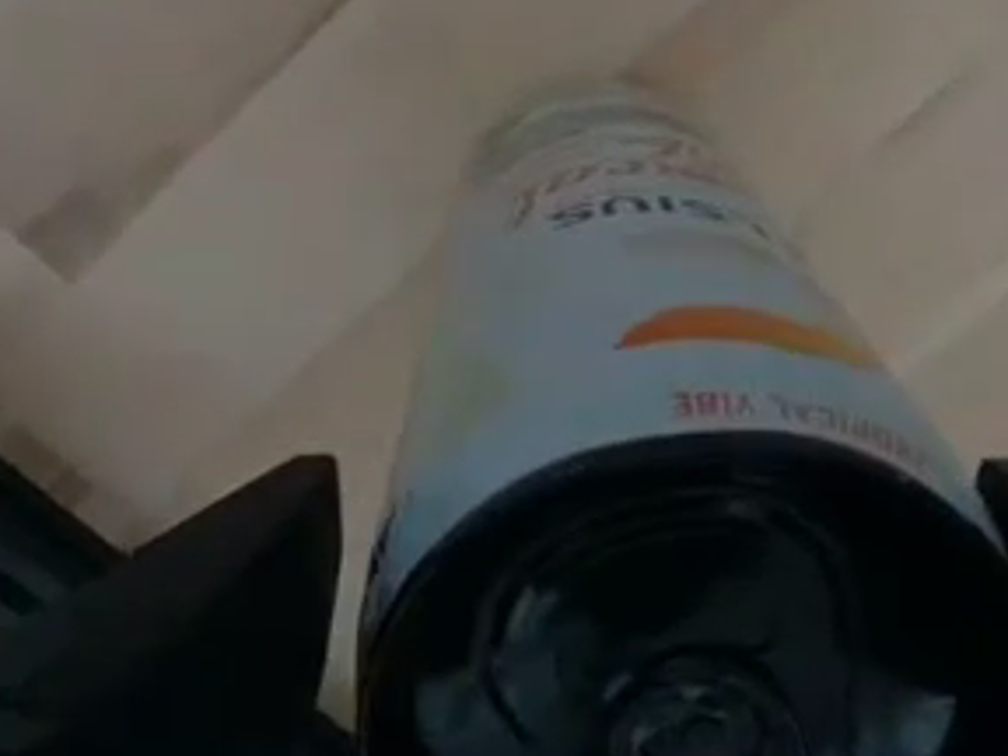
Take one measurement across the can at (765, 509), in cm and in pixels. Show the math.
True size ≈ 4.7 cm
Opposite edges: (393, 509), (981, 509)
Size in pixels = 981 - 393 = 588 px
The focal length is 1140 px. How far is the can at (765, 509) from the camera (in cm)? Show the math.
Distance = focal length · true size / size in pixels = 1140 · 4.7 / 588 = 9.1 cm
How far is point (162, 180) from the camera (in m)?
0.23
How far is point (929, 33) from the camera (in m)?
0.23
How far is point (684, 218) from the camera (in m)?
0.13
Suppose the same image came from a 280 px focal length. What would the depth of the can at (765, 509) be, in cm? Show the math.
Distance = focal length · true size / size in pixels = 280 · 4.7 / 588 = 2.2 cm
